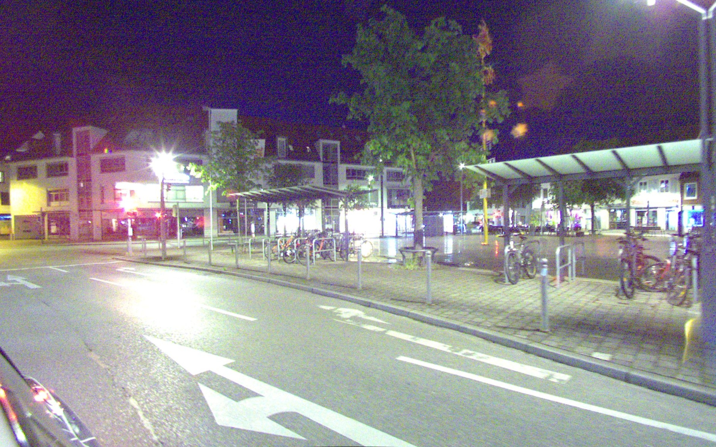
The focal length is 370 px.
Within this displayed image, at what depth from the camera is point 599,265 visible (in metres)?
11.2

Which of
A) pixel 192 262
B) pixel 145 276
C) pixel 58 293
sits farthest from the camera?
pixel 192 262

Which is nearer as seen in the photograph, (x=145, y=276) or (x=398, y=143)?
(x=398, y=143)

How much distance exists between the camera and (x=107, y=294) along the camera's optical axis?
872 cm

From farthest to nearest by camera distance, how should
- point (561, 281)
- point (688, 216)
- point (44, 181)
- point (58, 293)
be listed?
point (44, 181) → point (688, 216) → point (58, 293) → point (561, 281)

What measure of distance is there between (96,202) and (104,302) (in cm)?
4507

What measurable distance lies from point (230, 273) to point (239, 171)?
26.7 ft

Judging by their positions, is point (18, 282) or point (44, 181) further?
point (44, 181)

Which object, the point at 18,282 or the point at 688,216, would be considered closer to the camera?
the point at 18,282

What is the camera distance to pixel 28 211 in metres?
48.5

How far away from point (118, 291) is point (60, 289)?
6.61 ft

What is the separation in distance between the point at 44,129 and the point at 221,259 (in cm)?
6581

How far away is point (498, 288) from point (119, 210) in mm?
44565

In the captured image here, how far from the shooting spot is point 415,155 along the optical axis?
1099 cm

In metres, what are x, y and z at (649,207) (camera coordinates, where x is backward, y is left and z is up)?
(-39.63, -31.65, 1.50)

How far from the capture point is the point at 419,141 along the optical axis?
1063cm

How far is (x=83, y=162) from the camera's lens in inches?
1830

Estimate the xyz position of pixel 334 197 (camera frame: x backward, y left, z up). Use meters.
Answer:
(-13.15, 0.62, 0.87)

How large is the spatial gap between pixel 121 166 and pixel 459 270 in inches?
1793

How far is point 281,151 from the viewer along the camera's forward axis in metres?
52.4

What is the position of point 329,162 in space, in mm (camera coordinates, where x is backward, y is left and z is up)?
(-55644, 3424, 8736)

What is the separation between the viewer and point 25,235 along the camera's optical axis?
50721 millimetres

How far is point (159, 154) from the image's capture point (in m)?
43.8
